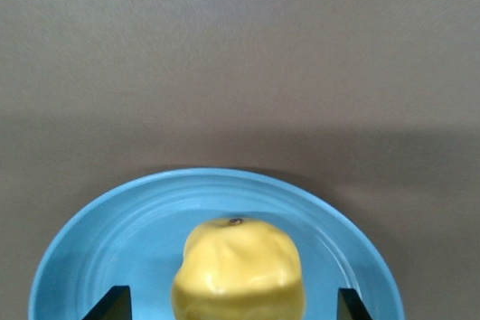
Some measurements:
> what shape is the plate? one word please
round
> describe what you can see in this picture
a yellow, apple-like fruit sits on a blue plate, which rests on a plain grey-brown surface. the dark tips of a gripper poke in at the bottom, one on either side of the fruit.
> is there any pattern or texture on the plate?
it has raised concentric rings running around near its rim.
